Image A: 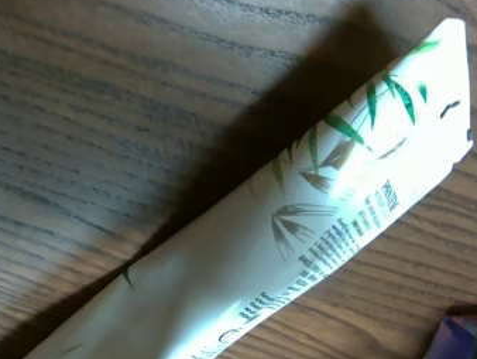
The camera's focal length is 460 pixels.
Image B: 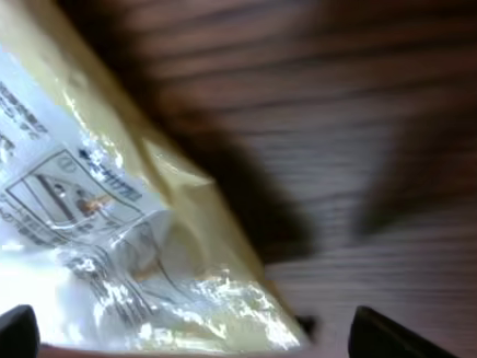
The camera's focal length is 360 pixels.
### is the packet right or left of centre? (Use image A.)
right

